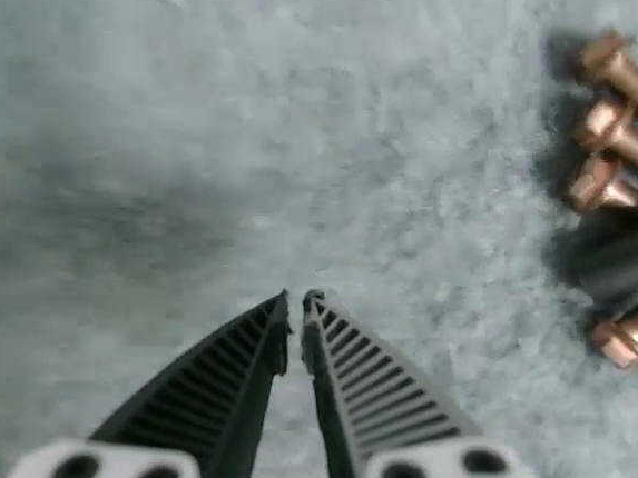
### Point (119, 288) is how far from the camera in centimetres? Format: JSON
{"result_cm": 18}

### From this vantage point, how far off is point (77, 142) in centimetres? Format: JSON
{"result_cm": 18}

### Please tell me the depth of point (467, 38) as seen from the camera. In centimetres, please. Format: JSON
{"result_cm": 17}

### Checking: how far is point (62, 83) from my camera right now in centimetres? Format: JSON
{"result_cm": 18}

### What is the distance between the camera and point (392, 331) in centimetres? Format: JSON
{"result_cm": 17}

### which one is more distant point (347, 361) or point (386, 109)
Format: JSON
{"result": "point (386, 109)"}

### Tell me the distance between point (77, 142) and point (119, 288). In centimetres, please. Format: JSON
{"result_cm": 5}

